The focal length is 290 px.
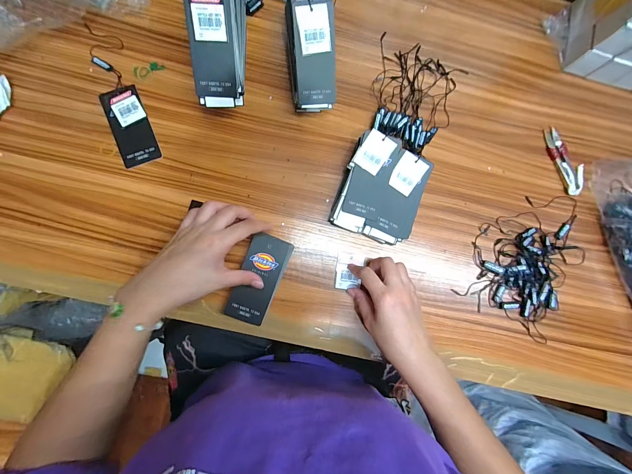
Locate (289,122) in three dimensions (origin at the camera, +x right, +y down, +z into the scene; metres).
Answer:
(-0.037, -0.161, 0.402)

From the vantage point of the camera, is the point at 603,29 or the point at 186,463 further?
the point at 603,29

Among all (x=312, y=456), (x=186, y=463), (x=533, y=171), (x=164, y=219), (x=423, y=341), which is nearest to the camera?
(x=186, y=463)

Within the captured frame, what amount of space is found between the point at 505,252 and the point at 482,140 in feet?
0.56

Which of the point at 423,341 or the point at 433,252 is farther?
the point at 433,252

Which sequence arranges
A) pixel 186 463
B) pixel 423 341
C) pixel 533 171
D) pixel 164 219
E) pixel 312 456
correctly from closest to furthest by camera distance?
pixel 186 463
pixel 312 456
pixel 423 341
pixel 164 219
pixel 533 171

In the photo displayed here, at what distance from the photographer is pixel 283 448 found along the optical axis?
0.22 meters

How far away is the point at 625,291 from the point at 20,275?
0.82m

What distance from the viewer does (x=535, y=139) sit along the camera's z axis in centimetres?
43.8

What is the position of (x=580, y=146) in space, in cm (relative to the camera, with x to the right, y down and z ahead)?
(38.6, -13.2, 41.7)

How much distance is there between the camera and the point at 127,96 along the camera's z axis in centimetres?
38.4

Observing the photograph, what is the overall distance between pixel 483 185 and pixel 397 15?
288mm

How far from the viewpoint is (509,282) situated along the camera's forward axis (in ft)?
1.34

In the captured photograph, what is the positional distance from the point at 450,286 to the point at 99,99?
0.54 m

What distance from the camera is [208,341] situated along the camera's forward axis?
0.47 meters

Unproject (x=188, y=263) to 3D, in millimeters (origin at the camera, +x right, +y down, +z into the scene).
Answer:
(-126, 26, 282)

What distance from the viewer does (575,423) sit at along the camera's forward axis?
3.284 feet

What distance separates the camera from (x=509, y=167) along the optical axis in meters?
0.43

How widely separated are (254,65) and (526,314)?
1.725ft

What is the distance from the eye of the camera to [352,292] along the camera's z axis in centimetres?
37.9

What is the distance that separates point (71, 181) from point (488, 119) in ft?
1.96

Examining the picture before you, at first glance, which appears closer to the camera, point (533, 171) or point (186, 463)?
point (186, 463)

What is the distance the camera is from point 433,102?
16.63 inches
